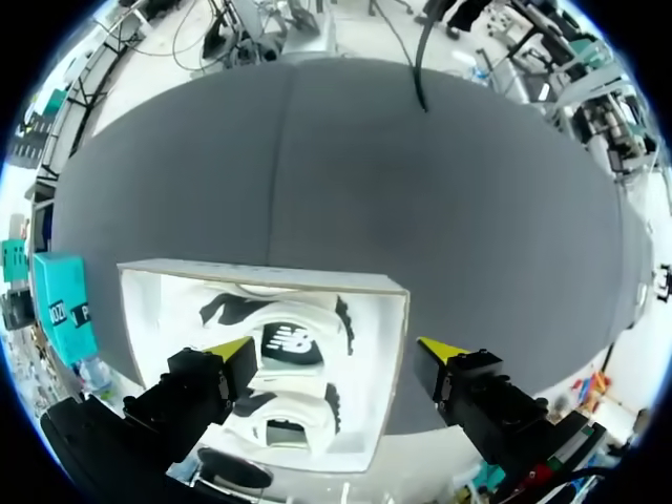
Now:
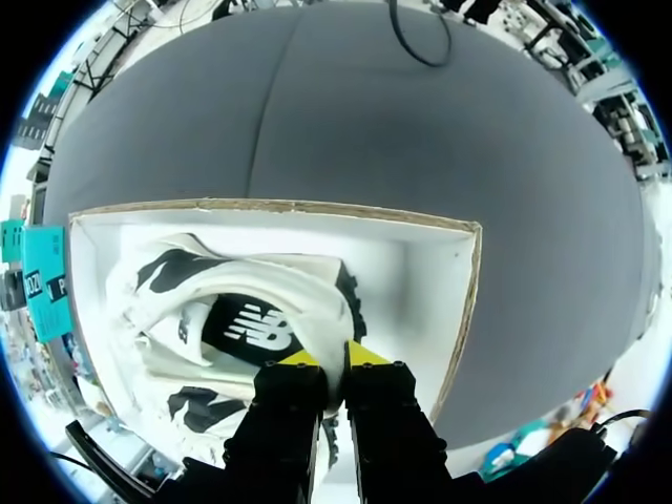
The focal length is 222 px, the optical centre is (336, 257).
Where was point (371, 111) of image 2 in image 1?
[354, 188]
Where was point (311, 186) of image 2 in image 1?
[315, 248]
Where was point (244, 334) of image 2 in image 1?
[280, 345]
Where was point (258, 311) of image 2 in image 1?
[289, 330]
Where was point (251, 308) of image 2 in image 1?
[284, 328]
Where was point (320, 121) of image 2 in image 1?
[318, 198]
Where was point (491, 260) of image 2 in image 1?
[443, 288]
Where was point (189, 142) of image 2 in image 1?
[217, 207]
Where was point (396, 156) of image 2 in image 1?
[372, 223]
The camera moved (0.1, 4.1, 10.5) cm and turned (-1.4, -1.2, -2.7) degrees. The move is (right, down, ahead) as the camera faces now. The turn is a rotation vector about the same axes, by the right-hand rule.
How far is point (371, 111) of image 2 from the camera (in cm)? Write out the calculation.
Same point in image 1: (354, 188)
Lens distortion: too large to triangulate
Depth by eye ≈ 17.7 cm
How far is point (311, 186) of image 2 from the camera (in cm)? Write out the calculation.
Same point in image 1: (315, 248)
Lens distortion: small
Corrected for the turn = (315, 248) rotated by (1.4, 1.2, 2.7) degrees = (320, 242)
Disparity in y = 242 - 186 = 56 px
Pixels from centre = 242 - 257 = -15 px
Depth = (focal length × move down - pixels from centre × move ahead) / disparity = (222 × 4.1 - (-15) × 10.5) / 56 = (910.2 - (-157.5)) / 56 = 1067.7 / 56 = 19.1 cm
